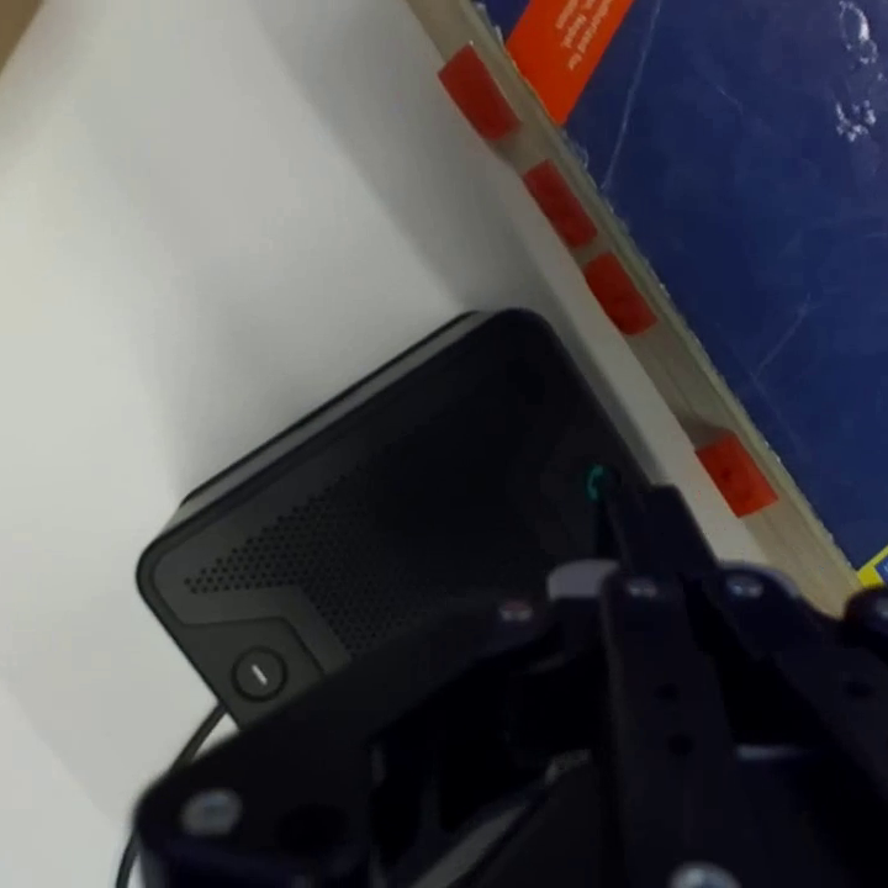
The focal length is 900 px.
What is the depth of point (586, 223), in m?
0.262
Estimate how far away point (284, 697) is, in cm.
22.3
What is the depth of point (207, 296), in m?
0.281
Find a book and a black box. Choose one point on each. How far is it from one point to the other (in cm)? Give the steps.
Book: pixel (786, 247), depth ≈ 26.0 cm
Black box: pixel (417, 495), depth ≈ 22.4 cm
Offset across the image ≈ 12.5 cm
Depth offset = 26.0 - 22.4 = 3.6 cm
Straight-line distance = √(offset across the image² + depth offset²) = √(12.5² + 3.6²) = 13.0 cm
